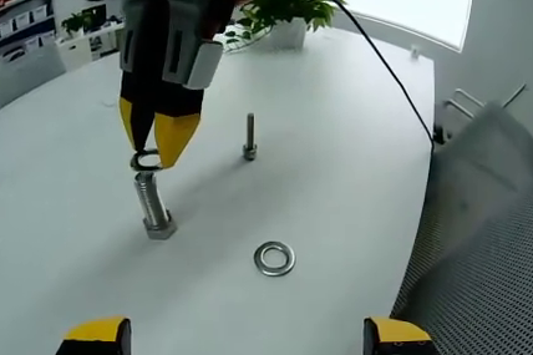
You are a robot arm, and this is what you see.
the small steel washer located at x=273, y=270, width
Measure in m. 0.037 meters
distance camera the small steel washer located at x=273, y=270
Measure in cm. 22.3 centimeters
